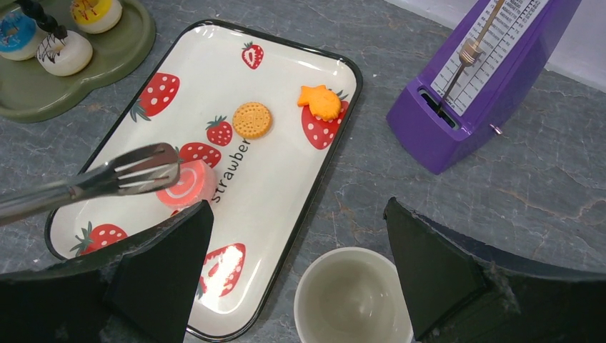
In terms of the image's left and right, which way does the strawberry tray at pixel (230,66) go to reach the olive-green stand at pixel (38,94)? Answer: left
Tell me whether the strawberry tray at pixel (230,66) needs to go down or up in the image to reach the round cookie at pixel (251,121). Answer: down
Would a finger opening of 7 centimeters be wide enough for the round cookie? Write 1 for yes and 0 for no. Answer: 1
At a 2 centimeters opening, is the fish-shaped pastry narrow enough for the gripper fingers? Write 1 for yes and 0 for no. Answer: 0
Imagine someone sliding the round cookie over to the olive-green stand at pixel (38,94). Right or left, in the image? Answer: left
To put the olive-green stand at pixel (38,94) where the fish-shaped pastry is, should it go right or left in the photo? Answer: right
